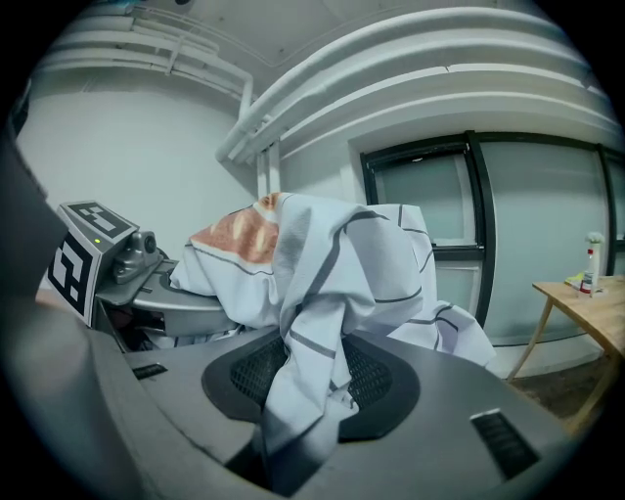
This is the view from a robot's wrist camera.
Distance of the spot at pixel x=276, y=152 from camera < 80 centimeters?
no
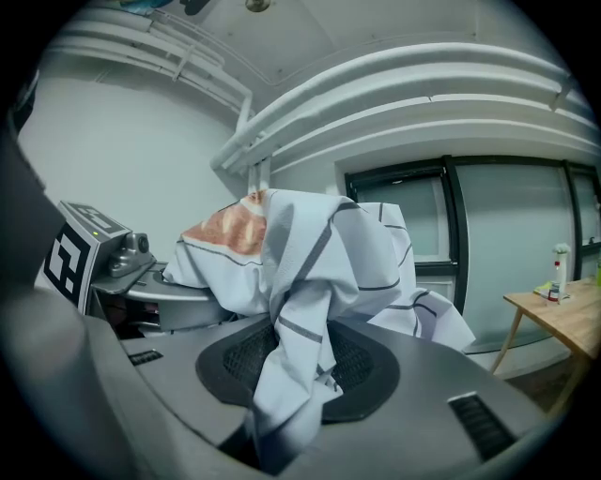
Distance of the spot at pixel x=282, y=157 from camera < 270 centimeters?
yes
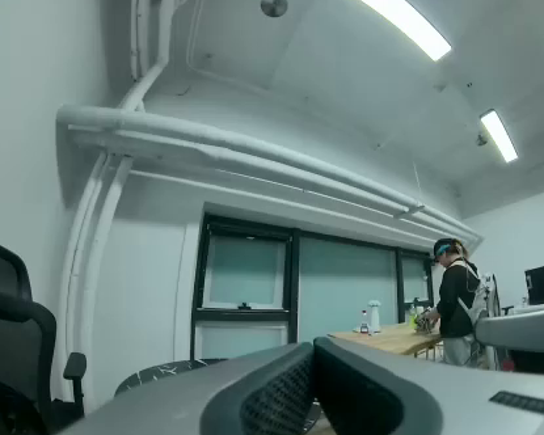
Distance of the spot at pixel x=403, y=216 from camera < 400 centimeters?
yes
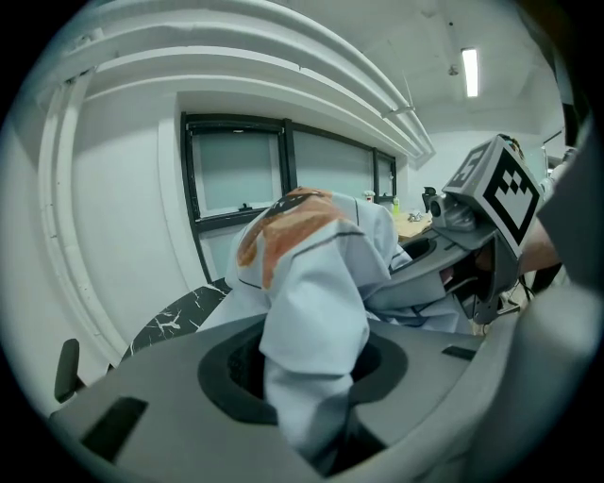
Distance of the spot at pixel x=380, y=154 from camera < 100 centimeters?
no
